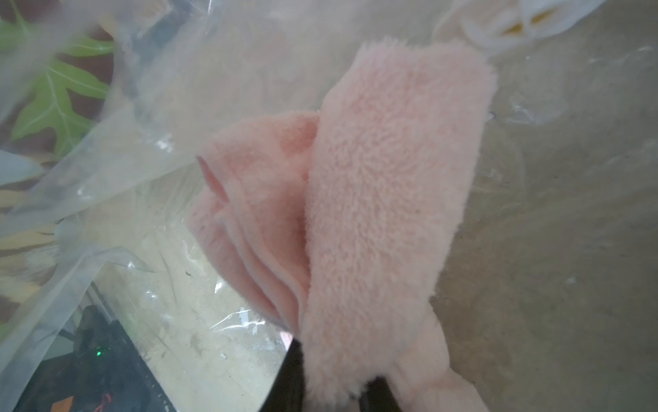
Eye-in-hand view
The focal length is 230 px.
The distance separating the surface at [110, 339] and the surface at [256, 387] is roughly 26.0 centimeters.
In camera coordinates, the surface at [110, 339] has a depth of 30.8 centimeters.
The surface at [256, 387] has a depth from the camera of 19.1 centimeters.
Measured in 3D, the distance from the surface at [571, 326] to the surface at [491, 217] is 5.6 centimeters.
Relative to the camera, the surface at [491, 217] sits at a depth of 12.8 centimeters.
